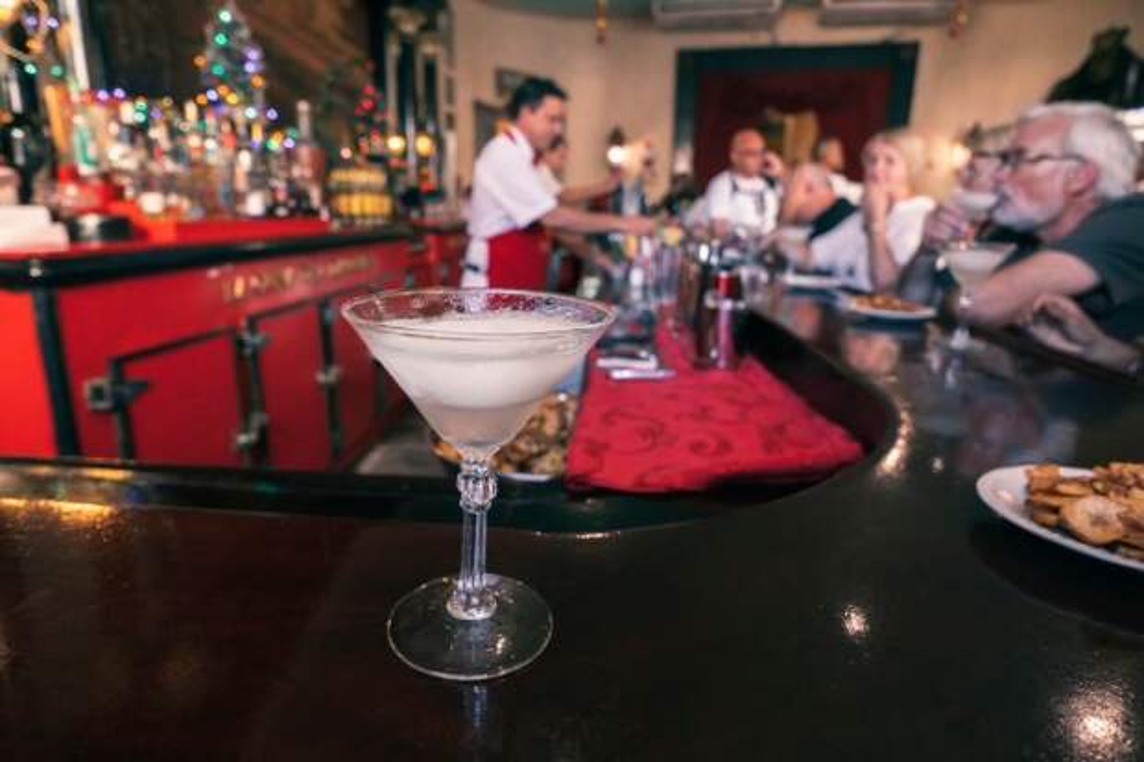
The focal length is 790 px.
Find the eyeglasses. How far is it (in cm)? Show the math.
Location: (1034, 159)
Endpoints: (997, 157), (1084, 157)
Span in the image = 1084 - 997 = 87 px
Real span ≈ 14.2 cm
Depth = focal length * real span / span in the image = 790 * 14.2 / 87 = 128.9 cm
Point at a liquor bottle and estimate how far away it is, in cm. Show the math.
Location: (309, 159)
Endpoints: (301, 100), (316, 213)
Span in the image = sqrt((316 - 301)^2 + (213 - 100)^2) = 114 px
Real span ≈ 28.0 cm
Depth = focal length * real span / span in the image = 790 * 28.0 / 114 = 194.0 cm
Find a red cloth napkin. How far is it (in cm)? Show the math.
Location: (698, 430)
Endpoints: (572, 434), (842, 430)
Span in the image = sqrt((842 - 572)^2 + (434 - 430)^2) = 270 px
Real span ≈ 25.6 cm
Depth = focal length * real span / span in the image = 790 * 25.6 / 270 = 74.9 cm
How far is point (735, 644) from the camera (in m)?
0.423
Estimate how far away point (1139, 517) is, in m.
0.464
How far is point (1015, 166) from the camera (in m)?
1.288
